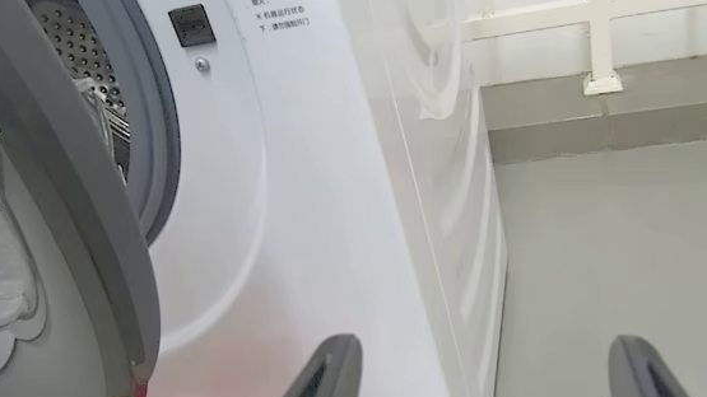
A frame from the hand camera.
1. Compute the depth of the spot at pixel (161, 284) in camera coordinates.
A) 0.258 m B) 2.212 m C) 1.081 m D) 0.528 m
D
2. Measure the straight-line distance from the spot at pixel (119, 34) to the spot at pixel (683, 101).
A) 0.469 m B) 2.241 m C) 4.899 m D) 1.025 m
D
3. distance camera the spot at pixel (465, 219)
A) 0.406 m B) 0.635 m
B
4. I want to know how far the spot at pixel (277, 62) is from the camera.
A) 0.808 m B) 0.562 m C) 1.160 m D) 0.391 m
D
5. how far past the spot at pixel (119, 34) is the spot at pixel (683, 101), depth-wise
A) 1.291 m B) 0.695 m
B
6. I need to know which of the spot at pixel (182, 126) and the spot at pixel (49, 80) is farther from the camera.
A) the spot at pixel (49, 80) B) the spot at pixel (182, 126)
B
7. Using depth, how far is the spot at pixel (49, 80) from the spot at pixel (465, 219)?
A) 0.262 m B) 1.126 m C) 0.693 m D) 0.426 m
D
